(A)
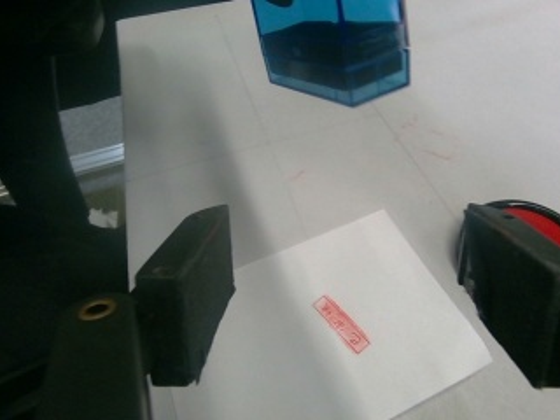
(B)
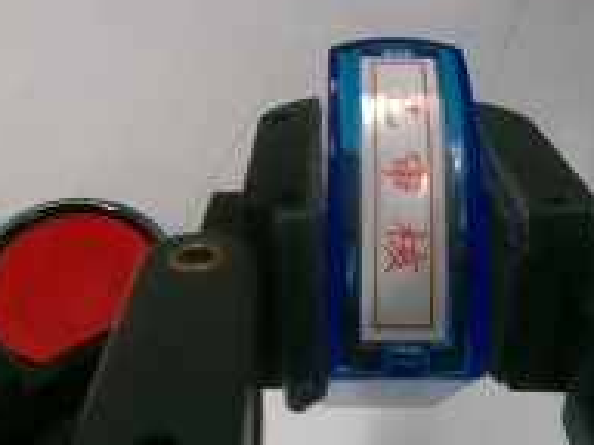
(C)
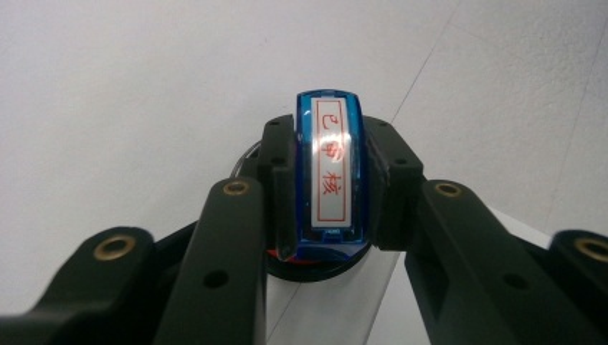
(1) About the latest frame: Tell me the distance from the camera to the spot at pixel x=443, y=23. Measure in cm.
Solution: 19.8
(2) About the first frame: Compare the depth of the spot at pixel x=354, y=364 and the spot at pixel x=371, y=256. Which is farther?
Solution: spot at pixel x=371, y=256
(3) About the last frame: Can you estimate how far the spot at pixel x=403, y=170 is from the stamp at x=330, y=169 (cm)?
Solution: 2.4
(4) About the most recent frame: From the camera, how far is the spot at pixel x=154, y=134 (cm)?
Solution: 15.5
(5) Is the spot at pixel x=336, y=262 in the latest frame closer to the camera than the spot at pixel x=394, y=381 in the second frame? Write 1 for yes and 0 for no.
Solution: 0
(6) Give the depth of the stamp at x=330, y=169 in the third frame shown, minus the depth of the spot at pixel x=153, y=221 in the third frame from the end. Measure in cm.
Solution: -15.7
